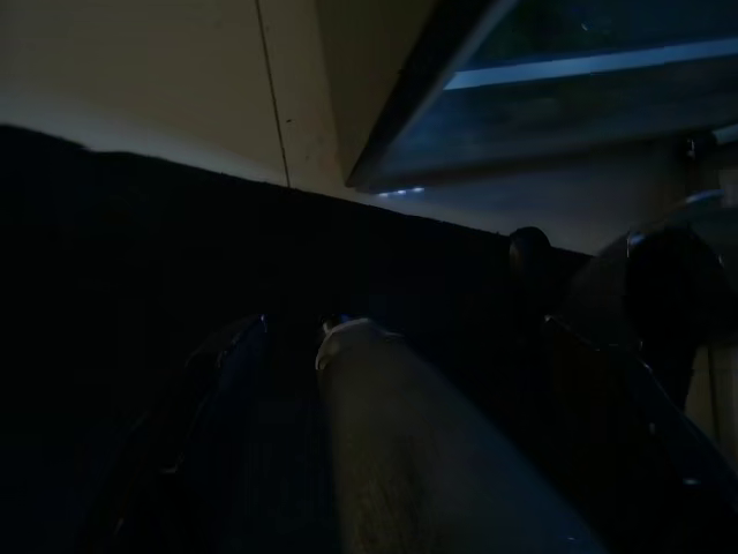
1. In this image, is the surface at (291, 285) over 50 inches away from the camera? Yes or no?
no
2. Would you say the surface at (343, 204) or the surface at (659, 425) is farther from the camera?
surface at (343, 204)
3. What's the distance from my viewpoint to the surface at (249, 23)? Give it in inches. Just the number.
24.8
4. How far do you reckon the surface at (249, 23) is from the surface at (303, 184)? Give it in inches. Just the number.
9.2
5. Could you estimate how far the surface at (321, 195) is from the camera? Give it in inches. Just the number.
24.7
